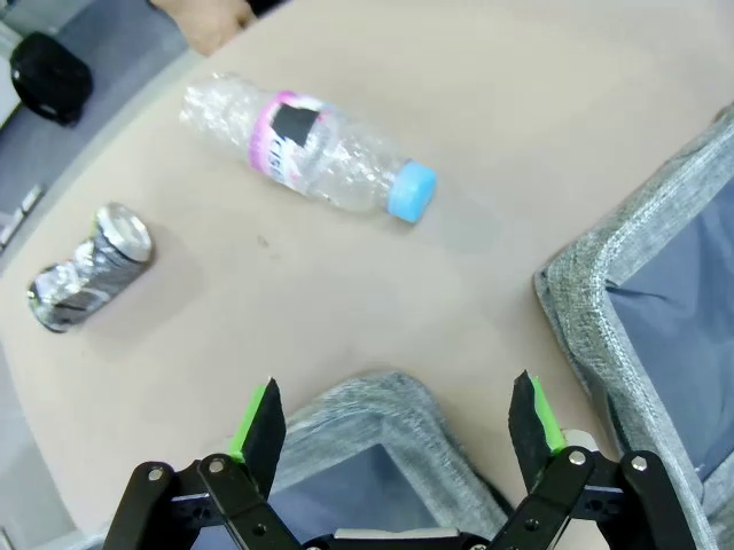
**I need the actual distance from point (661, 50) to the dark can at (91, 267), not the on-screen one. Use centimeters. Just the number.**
45.4

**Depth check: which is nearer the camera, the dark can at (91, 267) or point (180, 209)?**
dark can at (91, 267)

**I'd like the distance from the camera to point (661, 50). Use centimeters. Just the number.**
23.1

